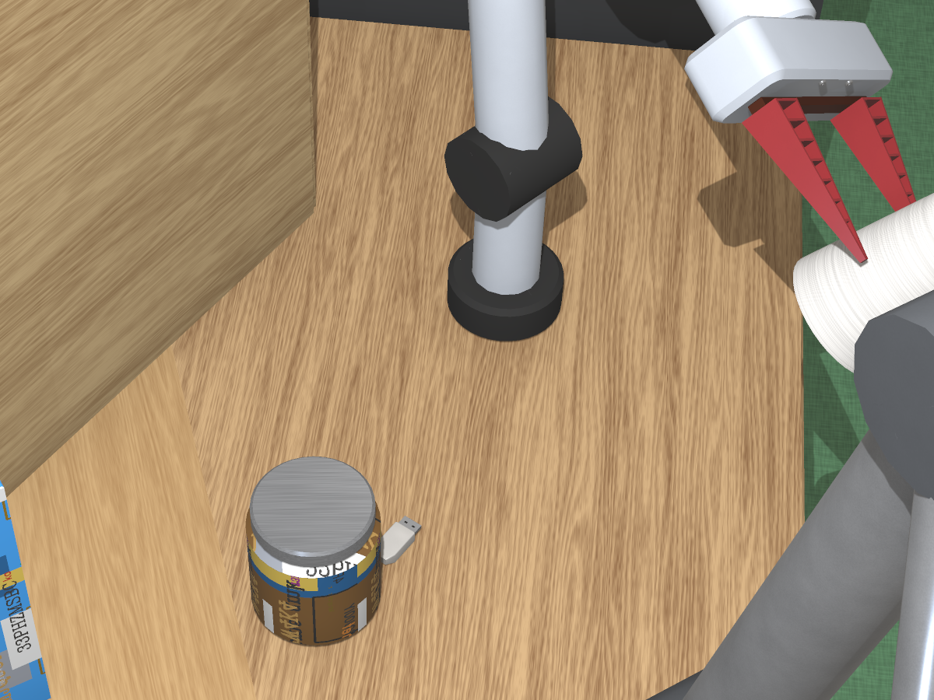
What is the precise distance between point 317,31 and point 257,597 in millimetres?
601

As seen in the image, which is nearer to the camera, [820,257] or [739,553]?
[820,257]

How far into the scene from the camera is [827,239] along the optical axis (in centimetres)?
268.7

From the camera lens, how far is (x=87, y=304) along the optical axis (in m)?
1.424

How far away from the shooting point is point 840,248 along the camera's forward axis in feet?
4.010

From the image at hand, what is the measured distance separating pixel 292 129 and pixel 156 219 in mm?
152

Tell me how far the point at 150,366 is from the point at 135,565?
0.579ft

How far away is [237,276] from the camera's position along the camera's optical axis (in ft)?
5.197

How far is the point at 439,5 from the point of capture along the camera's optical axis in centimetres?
178.8

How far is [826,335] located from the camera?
1.216 metres

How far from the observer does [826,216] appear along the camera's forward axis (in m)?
1.194

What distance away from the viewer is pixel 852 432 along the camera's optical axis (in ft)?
8.130

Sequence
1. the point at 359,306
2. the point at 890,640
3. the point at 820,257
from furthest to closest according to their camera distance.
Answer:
1. the point at 890,640
2. the point at 359,306
3. the point at 820,257

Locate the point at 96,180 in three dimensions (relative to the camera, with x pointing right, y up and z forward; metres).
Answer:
(-0.241, 0.110, 1.363)

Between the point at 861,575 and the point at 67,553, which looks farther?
the point at 67,553

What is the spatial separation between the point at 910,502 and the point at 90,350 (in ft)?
2.532

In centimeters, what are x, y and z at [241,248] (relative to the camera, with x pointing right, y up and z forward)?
(-16.8, 7.6, 157.0)

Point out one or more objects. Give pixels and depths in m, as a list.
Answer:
- jar (314, 551): 1.305 m
